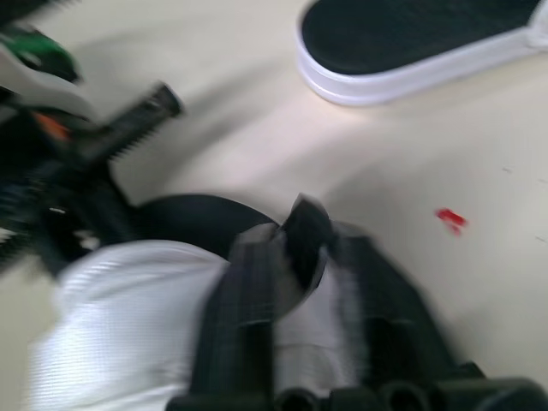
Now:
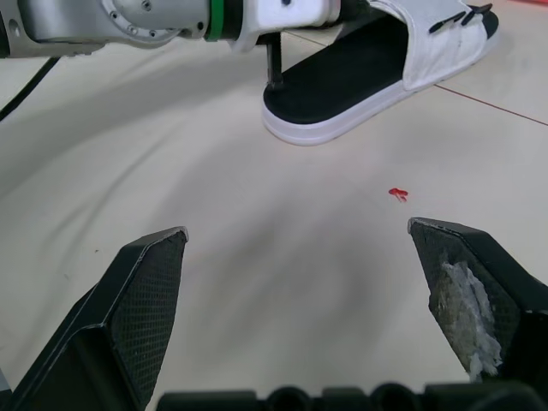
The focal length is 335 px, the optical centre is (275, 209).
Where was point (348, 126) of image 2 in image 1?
[411, 88]
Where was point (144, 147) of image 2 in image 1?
[134, 63]
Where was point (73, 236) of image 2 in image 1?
hidden
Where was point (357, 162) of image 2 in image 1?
[406, 150]
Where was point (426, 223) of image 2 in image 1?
on the gripper
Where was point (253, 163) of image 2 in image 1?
[259, 117]
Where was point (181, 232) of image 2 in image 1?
on the gripper
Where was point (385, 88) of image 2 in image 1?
[493, 37]
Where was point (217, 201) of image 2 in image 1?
[194, 162]
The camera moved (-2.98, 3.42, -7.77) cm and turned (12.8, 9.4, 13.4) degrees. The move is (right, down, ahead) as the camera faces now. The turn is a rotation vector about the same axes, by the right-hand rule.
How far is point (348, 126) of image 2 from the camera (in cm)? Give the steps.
Match in image 1: (411, 88)
Lens distortion: small
With the camera's turn undone = (411, 88) rotated by (-12.8, -9.4, -13.4) degrees = (325, 151)
Parallax in y = 151 − 126 = 25 px
Pixels from centre = 151 − 209 = -58 px
Depth = (focal length × move down − pixels from centre × move ahead) ÷ parallax = (335 × 3.42 − (-58) × (-7.77)) ÷ 25 = (1145.7 − 450.66) ÷ 25 = 695.04 ÷ 25 = 27.8 cm
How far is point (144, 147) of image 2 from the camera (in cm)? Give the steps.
Match in image 1: (134, 63)
Lens distortion: small
With the camera's turn undone = (134, 63) rotated by (-12.8, -9.4, -13.4) degrees = (52, 179)
Parallax in x = 52 − 144 = -92 px
Pixels from centre = 52 − 275 = -223 px
Depth = (focal length × move right − pixels from centre × move ahead) ÷ parallax = (335 × (-2.98) − (-223) × (-7.77)) ÷ (-92) = (-998.3 − 1732.71) ÷ (-92) = -2731.01 ÷ (-92) = 29.7 cm
